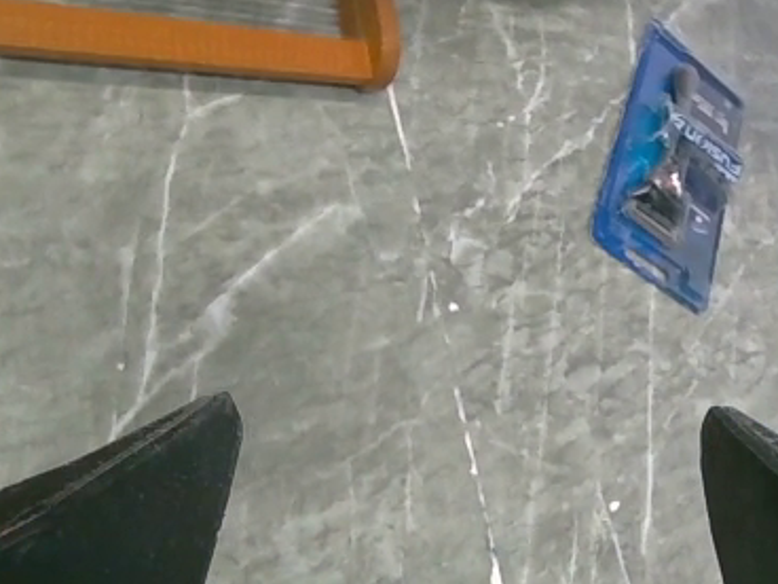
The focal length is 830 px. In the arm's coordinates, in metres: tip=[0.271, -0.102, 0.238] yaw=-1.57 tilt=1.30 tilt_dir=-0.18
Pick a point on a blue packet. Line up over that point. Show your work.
Blue packet: at (673, 170)
Where the gripper would land: (166, 534)
Gap right in the picture ≈ 0.270 m
Gap up in the picture ≈ 0.247 m
Picture right, in the arm's axes = (cos(yaw), sin(yaw)) = (cos(-1.57), sin(-1.57)) = (0.001, -1.000)
Picture up, in the arm's axes = (-sin(yaw), cos(yaw)) = (1.000, 0.001)
Move = gap right × picture right + gap up × picture up = 0.270 × (0.001, -1.000) + 0.247 × (1.000, 0.001) = (0.247, -0.270) m
New position = tip + move = (0.271, -0.102) + (0.247, -0.270) = (0.518, -0.372) m
Length of the move = √(0.247² + (-0.270)²) = 0.366 m
Already lined up (within 0.02 m)? 0.366 ≥ 0.02, so no
